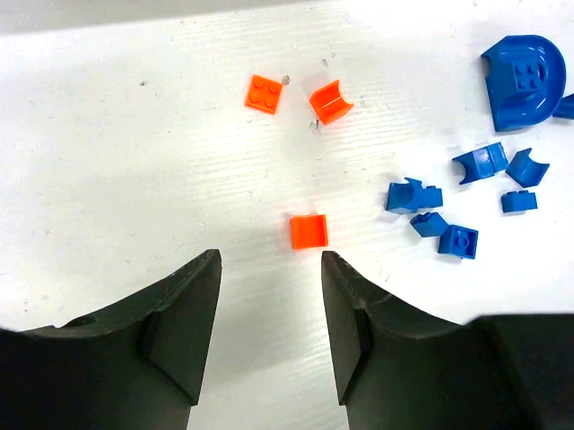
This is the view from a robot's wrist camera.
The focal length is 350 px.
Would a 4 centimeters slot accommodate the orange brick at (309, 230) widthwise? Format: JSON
{"estimate": true}
